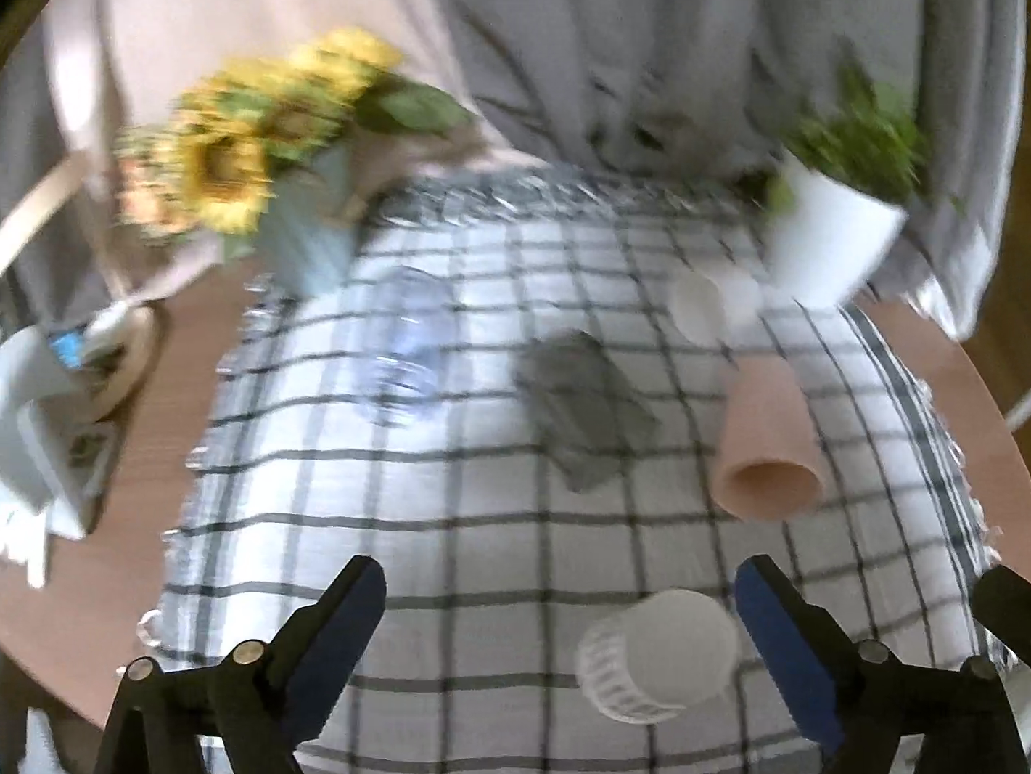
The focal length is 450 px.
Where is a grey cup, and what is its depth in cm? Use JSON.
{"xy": [584, 407], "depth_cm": 30.6}
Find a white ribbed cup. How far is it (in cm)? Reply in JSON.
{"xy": [656, 658], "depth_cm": 16.1}
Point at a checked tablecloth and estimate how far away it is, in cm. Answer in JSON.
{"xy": [457, 523], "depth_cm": 28.8}
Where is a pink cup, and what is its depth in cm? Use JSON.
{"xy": [769, 443], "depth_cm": 24.7}
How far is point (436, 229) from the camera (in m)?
0.479
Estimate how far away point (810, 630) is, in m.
0.072
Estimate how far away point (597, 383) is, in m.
0.308
